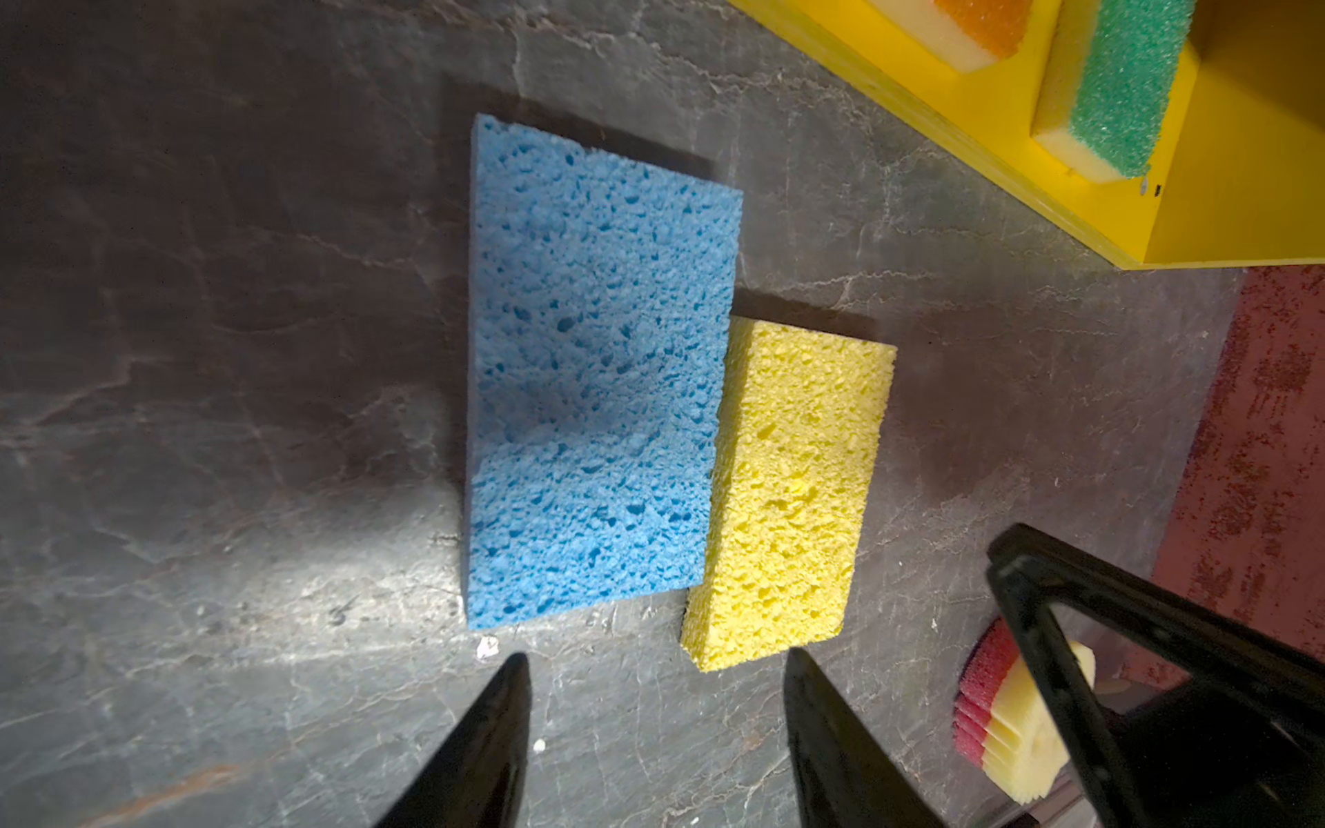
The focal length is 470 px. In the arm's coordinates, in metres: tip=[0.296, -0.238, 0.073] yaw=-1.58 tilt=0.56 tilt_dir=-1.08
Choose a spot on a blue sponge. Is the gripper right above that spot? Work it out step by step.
Blue sponge: pixel (600, 237)
Spot straight below the gripper: (573, 566)
Offset right in the picture ~ 0.011 m
Offset up in the picture ~ 0.085 m
Picture right, in the arm's axes = (cos(yaw), sin(yaw)) = (cos(-1.58), sin(-1.58)) = (-0.009, -1.000)
Picture up, in the arm's axes = (-sin(yaw), cos(yaw)) = (1.000, -0.009)
Move = offset right * picture right + offset up * picture up = 0.011 * (-0.009, -1.000) + 0.085 * (1.000, -0.009) = (0.085, -0.012) m
New position = tip + move = (0.296, -0.238) + (0.085, -0.012) = (0.381, -0.250) m
Distance to move = sqrt(0.085**2 + (-0.012)**2) = 0.086 m
Lined up (within 0.02 m)? 0.086 >= 0.02, so no
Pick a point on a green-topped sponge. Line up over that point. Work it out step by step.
Green-topped sponge: pixel (1111, 70)
Spot straight below the gripper: (573, 566)
Offset right in the picture ~ 0.235 m
Offset up in the picture ~ 0.159 m
Picture right, in the arm's axes = (cos(yaw), sin(yaw)) = (cos(-1.58), sin(-1.58)) = (-0.009, -1.000)
Picture up, in the arm's axes = (-sin(yaw), cos(yaw)) = (1.000, -0.009)
Move = offset right * picture right + offset up * picture up = 0.235 * (-0.009, -1.000) + 0.159 * (1.000, -0.009) = (0.157, -0.236) m
New position = tip + move = (0.296, -0.238) + (0.157, -0.236) = (0.453, -0.474) m
Distance to move = sqrt(0.157**2 + (-0.236)**2) = 0.283 m
Lined up already (within 0.02 m)? 0.283 >= 0.02, so no
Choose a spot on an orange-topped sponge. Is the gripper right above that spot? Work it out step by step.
Orange-topped sponge: pixel (973, 32)
Spot straight below the gripper: (573, 566)
Offset right in the picture ~ 0.138 m
Offset up in the picture ~ 0.151 m
Picture right, in the arm's axes = (cos(yaw), sin(yaw)) = (cos(-1.58), sin(-1.58)) = (-0.009, -1.000)
Picture up, in the arm's axes = (-sin(yaw), cos(yaw)) = (1.000, -0.009)
Move = offset right * picture right + offset up * picture up = 0.138 * (-0.009, -1.000) + 0.151 * (1.000, -0.009) = (0.150, -0.139) m
New position = tip + move = (0.296, -0.238) + (0.150, -0.139) = (0.446, -0.377) m
Distance to move = sqrt(0.150**2 + (-0.139)**2) = 0.205 m
Lined up (within 0.02 m)? 0.205 >= 0.02, so no
